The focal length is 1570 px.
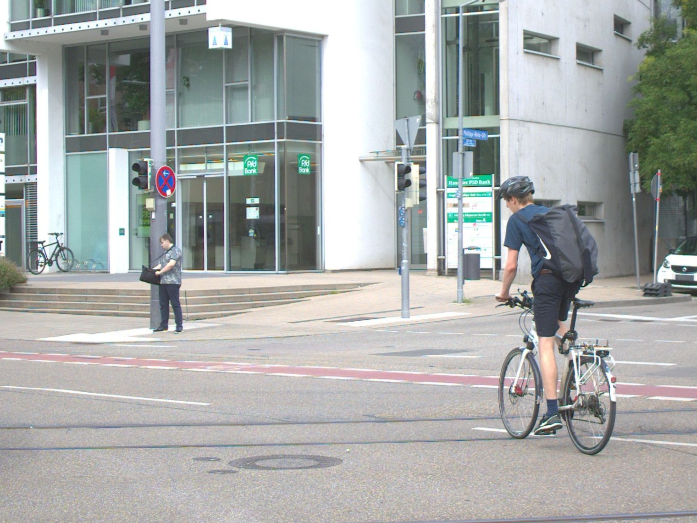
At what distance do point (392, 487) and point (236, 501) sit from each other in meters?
1.04

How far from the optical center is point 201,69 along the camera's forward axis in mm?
43678

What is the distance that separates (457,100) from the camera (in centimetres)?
4132

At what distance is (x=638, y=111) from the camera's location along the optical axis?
46.8 m

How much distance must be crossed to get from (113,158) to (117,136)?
0.65 metres

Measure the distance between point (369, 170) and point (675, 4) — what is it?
13864mm

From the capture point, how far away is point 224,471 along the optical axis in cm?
1044

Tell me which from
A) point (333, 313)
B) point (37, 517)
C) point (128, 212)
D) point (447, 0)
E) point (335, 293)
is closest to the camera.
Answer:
point (37, 517)

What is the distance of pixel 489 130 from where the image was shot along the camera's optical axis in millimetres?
40797

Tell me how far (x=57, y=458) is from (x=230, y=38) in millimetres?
28910

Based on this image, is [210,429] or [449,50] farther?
[449,50]

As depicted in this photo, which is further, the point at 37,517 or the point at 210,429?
the point at 210,429

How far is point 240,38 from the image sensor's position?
39.3 metres

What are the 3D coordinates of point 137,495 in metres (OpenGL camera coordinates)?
(-1.26, -1.39, -9.39)

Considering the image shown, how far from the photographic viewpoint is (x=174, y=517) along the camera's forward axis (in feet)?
28.7

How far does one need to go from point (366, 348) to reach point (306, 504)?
50.6 feet

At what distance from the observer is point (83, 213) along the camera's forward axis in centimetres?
4670

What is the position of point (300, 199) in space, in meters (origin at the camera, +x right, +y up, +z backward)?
(-1.26, 1.62, -41.29)

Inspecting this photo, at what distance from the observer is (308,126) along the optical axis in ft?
137

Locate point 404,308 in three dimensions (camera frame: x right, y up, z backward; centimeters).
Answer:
(121, -101, -3400)

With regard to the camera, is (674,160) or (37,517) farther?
(674,160)

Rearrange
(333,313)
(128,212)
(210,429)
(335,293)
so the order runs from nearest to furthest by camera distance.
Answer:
(210,429)
(333,313)
(335,293)
(128,212)

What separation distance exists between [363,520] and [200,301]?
24.2 metres
